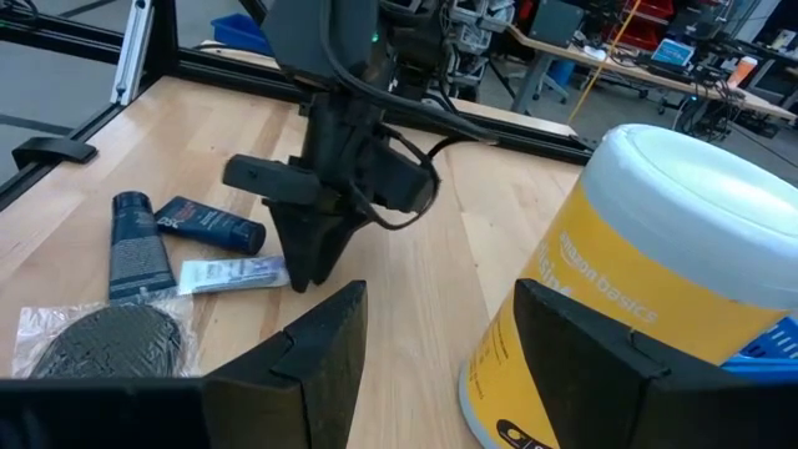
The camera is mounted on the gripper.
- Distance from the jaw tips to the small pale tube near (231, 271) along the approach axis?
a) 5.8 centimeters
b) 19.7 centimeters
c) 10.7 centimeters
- b
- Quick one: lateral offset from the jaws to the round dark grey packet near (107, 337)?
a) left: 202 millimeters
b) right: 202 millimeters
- a
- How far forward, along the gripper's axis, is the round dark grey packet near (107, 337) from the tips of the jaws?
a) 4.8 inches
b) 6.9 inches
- a
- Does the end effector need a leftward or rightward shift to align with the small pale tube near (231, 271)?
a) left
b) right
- a
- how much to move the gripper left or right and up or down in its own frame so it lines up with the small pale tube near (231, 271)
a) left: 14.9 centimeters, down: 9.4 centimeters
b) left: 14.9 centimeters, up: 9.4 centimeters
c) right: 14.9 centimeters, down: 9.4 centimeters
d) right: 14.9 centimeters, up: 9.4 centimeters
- a
